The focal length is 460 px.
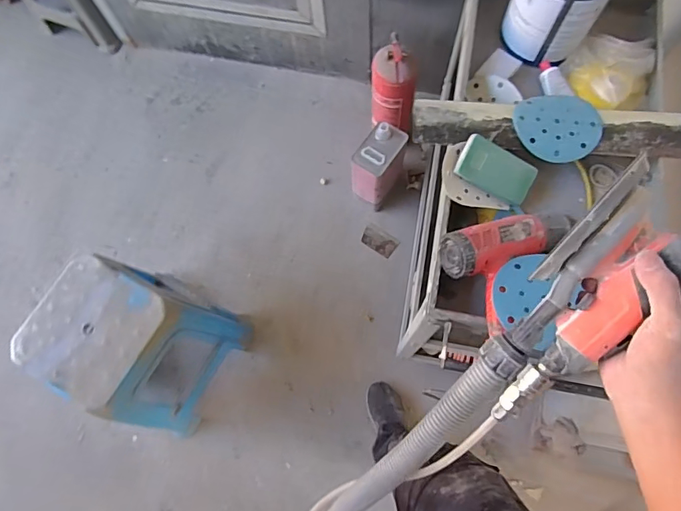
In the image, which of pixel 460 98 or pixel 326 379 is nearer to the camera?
pixel 460 98

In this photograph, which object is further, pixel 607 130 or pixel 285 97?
pixel 285 97

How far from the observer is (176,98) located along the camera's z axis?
1.663 meters

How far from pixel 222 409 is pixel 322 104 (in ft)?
3.392

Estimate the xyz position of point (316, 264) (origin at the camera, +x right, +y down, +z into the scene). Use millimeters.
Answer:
(-77, 29, 1477)

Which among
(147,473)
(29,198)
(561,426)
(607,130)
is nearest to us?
(607,130)

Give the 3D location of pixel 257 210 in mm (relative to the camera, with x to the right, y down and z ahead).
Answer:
(-277, -151, 1552)

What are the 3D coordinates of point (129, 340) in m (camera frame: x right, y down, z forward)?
(-0.449, 0.179, 0.985)

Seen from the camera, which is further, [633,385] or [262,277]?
[262,277]

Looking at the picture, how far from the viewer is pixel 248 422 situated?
1.340 m

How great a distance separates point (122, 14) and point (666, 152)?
65.10 inches

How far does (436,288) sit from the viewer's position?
0.716 m

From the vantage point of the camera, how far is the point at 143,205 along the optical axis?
5.046 feet

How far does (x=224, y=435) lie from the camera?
132.9 centimetres

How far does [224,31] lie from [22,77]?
2.617 feet

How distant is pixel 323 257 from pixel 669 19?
1.037 meters

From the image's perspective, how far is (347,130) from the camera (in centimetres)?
156.9

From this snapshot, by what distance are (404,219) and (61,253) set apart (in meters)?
1.102

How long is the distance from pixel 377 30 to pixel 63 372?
1.222 meters

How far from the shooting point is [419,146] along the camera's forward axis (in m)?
1.544

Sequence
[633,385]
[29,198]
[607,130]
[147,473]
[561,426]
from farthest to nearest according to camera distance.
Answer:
1. [29,198]
2. [147,473]
3. [561,426]
4. [607,130]
5. [633,385]

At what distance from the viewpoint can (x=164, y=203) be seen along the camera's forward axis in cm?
154.7

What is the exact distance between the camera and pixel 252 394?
1358mm
